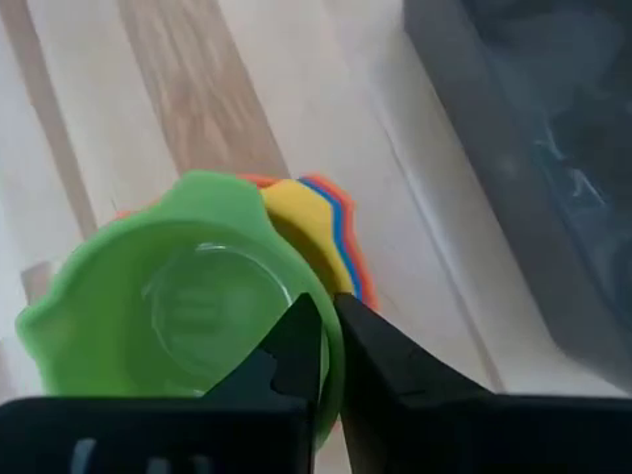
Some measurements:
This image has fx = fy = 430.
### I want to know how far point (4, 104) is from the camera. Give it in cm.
Depth: 19 centimetres.

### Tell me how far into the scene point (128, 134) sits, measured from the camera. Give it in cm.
It's 19 centimetres away.

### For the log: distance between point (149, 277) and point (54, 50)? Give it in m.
Straight line: 0.15 metres.

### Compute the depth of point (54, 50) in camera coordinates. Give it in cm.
Close to 19 centimetres.

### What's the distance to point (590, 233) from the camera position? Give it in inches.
Close to 6 inches.

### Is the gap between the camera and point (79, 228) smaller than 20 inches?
Yes

